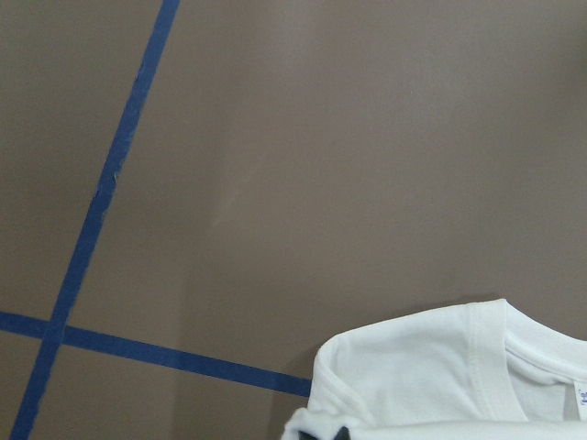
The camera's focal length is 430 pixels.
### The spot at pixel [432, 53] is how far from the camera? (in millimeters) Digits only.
304

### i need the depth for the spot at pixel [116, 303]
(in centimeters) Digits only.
23.6

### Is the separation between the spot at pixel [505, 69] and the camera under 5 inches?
No

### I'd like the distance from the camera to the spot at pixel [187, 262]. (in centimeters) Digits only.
24.7

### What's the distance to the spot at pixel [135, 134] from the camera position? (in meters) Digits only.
0.253

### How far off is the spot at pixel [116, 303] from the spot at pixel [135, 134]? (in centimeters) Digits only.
9.9

